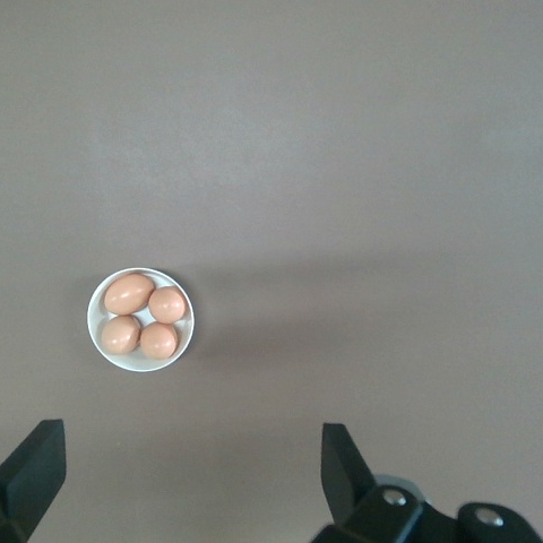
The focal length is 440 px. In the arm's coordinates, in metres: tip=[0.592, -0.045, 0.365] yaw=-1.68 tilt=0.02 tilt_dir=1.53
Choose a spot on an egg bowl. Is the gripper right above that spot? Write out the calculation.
Egg bowl: pixel (135, 361)
Spot straight below the gripper: (219, 287)
Offset right in the image ≈ -0.097 m
Offset up in the image ≈ -0.080 m
Image right, in the arm's axes = (cos(yaw), sin(yaw)) = (cos(-1.68), sin(-1.68)) = (-0.109, -0.994)
Image up, in the arm's axes = (-sin(yaw), cos(yaw)) = (0.994, -0.109)
Move = offset right × image right + offset up × image up = -0.097 × (-0.109, -0.994) + (-0.080) × (0.994, -0.109) = (-0.069, 0.105) m
Goal = tip + move = (0.592, -0.045) + (-0.069, 0.105) = (0.523, 0.060) m
Length of the move = √((-0.069)² + 0.105²) = 0.126 m
Lined up (within 0.02 m)? 0.126 ≥ 0.02, so no
